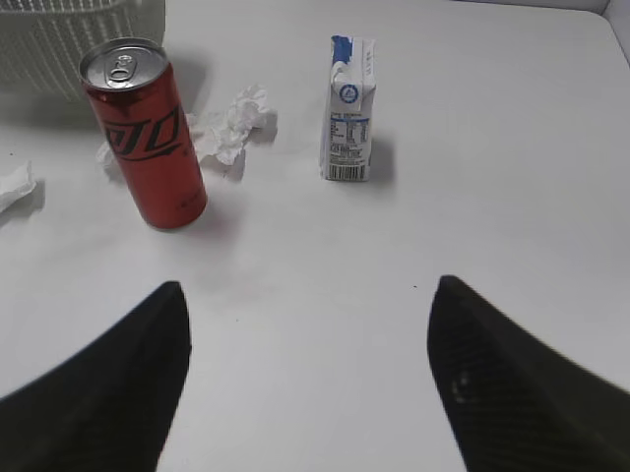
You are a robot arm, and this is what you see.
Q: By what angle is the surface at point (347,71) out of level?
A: approximately 9 deg
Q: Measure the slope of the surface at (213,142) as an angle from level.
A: approximately 31 deg
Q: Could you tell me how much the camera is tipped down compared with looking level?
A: approximately 54 deg
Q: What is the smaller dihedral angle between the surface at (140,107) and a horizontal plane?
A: approximately 87 deg
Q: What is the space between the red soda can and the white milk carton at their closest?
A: approximately 10.0 centimeters
